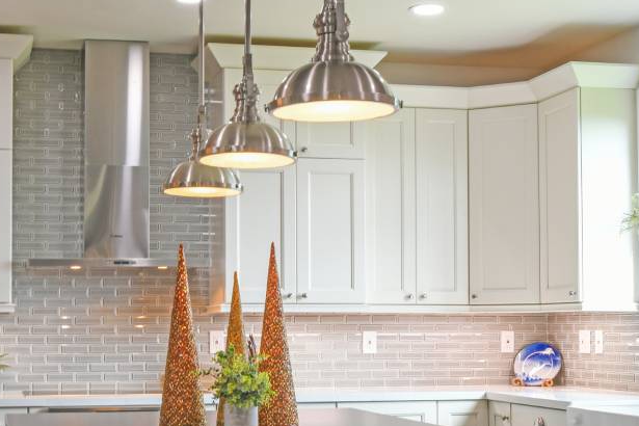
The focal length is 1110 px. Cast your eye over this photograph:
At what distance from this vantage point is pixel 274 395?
10.8 feet

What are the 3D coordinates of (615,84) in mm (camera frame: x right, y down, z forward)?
(1420, -615, 5451)

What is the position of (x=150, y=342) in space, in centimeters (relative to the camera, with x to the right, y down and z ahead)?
(-88, 67, 574)

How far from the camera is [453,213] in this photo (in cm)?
592

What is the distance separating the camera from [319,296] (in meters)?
5.58

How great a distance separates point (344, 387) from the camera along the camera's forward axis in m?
5.98

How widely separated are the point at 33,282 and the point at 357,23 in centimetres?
208

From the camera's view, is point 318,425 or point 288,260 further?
point 288,260

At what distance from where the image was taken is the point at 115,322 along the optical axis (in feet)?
18.8

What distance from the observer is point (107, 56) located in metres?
5.61

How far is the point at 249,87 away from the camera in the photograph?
10.7ft

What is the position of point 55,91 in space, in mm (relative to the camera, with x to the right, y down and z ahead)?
(-1362, -625, 5727)

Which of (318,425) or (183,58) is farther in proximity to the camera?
(183,58)

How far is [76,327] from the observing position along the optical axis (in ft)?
18.6

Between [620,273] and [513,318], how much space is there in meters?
1.00

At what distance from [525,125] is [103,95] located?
7.07 feet

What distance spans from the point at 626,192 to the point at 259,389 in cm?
291

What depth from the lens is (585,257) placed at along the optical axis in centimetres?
536

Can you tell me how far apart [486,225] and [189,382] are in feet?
9.34

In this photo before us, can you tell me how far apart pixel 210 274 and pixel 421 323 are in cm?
122
